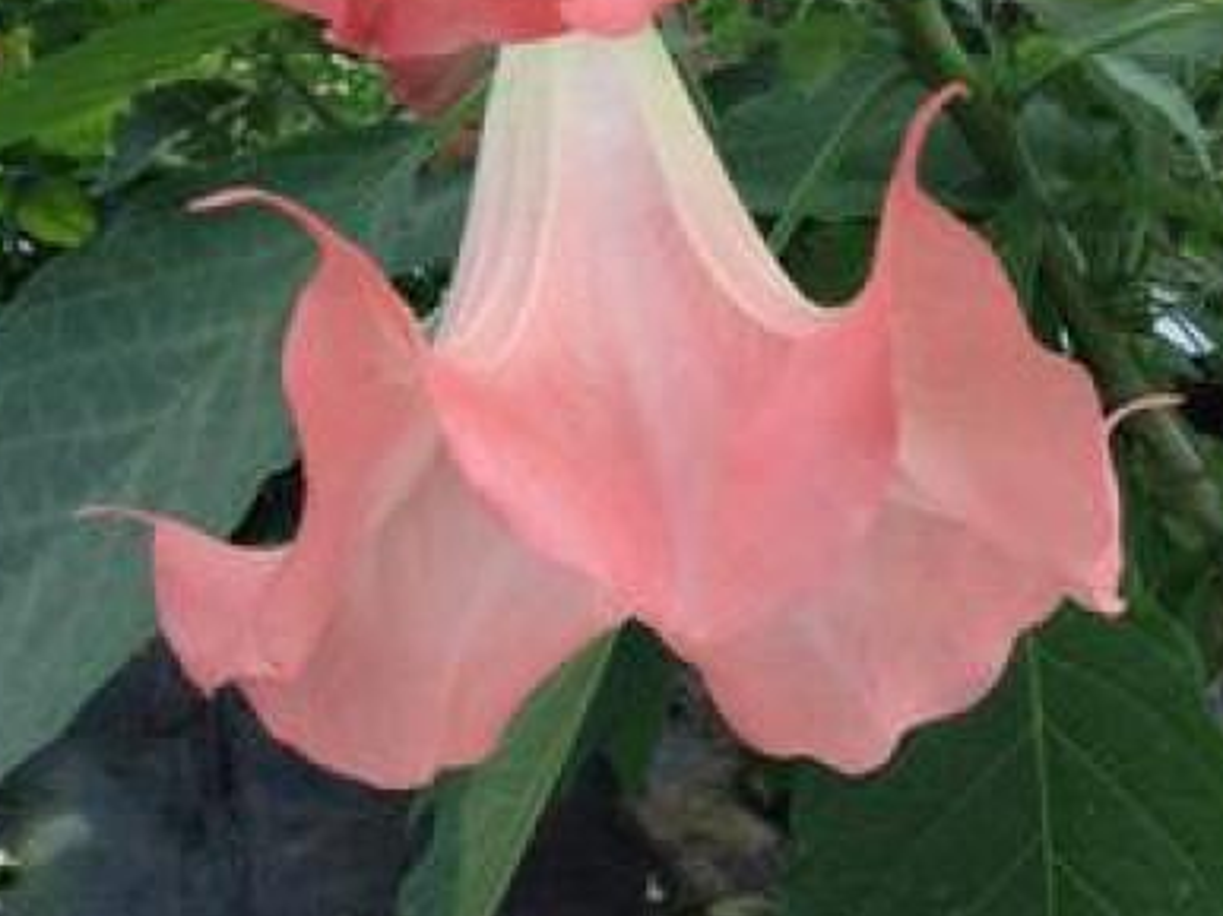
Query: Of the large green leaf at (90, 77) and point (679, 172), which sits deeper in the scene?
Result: large green leaf at (90, 77)
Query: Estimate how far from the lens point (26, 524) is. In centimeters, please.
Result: 82.6
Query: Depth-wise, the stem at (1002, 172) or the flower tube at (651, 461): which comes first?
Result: flower tube
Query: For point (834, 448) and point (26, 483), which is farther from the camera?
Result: point (26, 483)
